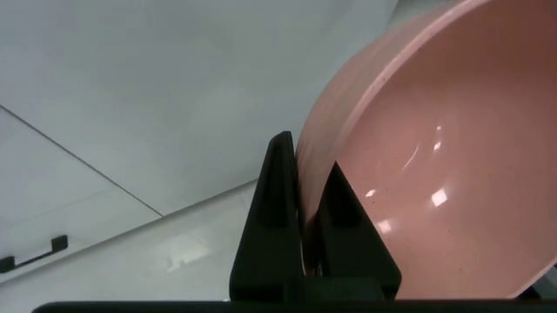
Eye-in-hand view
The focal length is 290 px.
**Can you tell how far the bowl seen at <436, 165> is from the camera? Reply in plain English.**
It's 15.7cm away.

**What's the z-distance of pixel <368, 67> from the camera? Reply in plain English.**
7.9cm or so.

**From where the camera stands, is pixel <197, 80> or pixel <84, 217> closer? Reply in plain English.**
The nearer one is pixel <197, 80>.

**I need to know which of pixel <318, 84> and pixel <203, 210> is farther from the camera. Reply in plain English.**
Looks like pixel <203, 210>.

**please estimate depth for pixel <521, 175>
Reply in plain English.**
Its depth is about 14.3cm.

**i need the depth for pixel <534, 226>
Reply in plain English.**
Close to 13.9cm.

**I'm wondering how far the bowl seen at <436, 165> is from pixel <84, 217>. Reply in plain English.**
roughly 52.5cm

